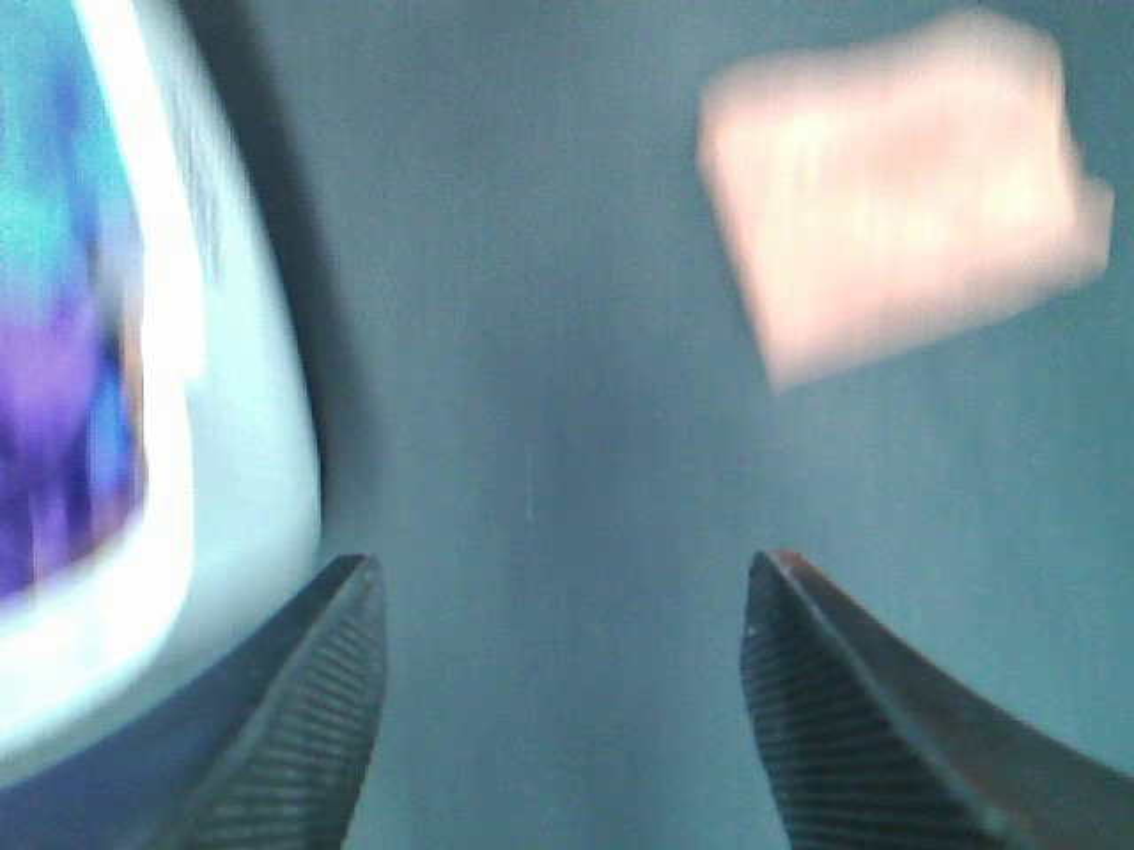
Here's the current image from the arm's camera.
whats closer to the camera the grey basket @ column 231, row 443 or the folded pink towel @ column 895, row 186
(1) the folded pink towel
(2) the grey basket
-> 2
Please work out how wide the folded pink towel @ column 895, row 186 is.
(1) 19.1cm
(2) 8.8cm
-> 1
